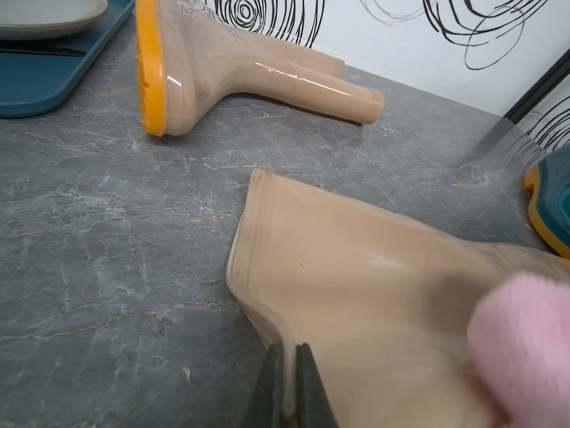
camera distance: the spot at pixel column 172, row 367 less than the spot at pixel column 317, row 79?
yes
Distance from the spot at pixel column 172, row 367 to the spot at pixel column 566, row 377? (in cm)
17 centimeters
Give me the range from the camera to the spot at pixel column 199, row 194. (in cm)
19 centimeters
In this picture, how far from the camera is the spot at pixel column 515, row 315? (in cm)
11 centimeters
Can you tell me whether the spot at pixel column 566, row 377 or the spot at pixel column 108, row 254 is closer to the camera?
the spot at pixel column 566, row 377
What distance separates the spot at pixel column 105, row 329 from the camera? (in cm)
12 centimeters
